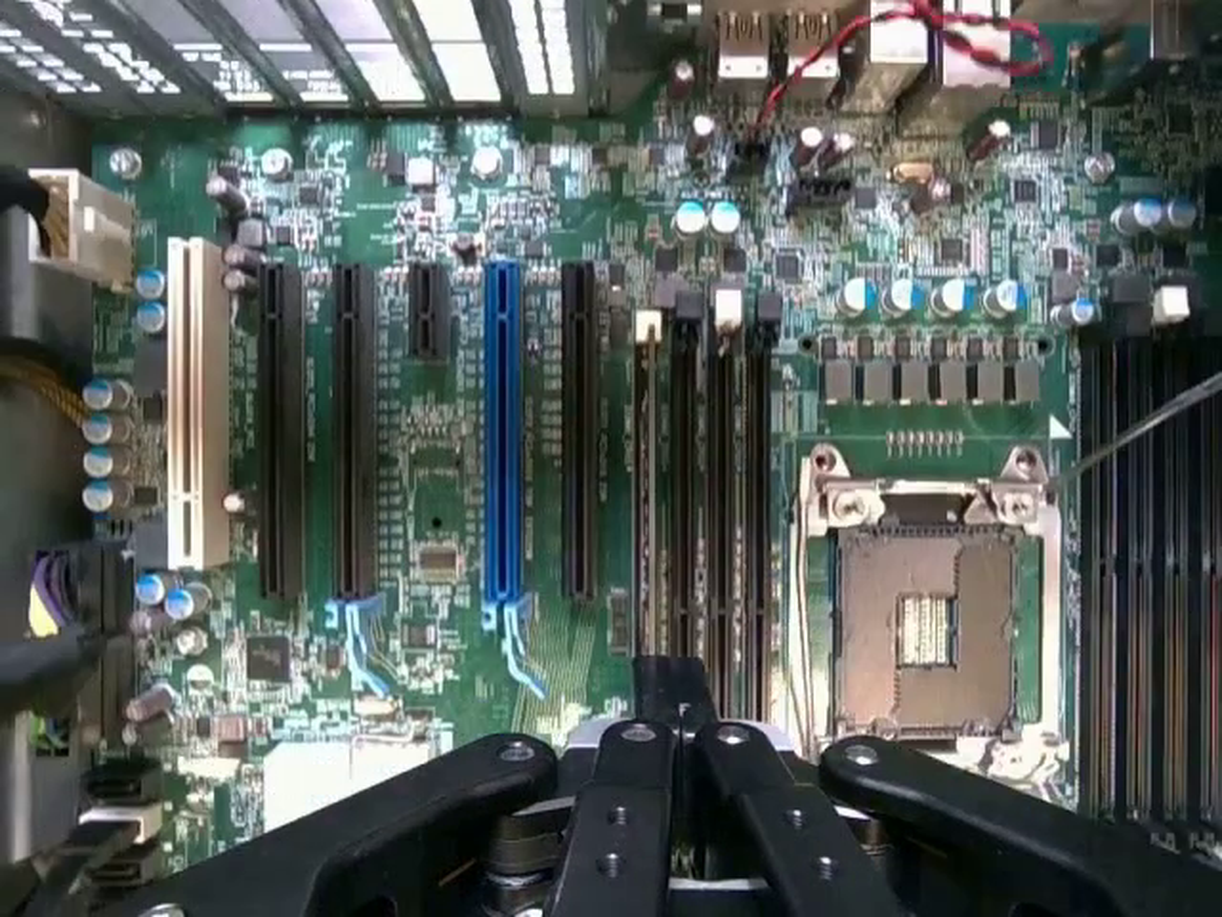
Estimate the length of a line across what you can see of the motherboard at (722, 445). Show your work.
Real size ≈ 27.2 cm
Opposite edges: (86, 491), (1082, 420)
Size in the image = sqrt((1082 - 86)^2 + (491 - 420)^2) = 999 px
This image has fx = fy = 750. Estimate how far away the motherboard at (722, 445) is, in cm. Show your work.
Depth = focal length * real size / size in the image = 750 * 27.2 / 999 = 20.4 cm
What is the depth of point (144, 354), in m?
0.203
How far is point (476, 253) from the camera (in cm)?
20.8
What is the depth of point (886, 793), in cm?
9.7
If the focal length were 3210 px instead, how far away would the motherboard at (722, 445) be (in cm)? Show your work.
Depth = focal length * real size / size in the image = 3210 * 27.2 / 999 = 87.4 cm
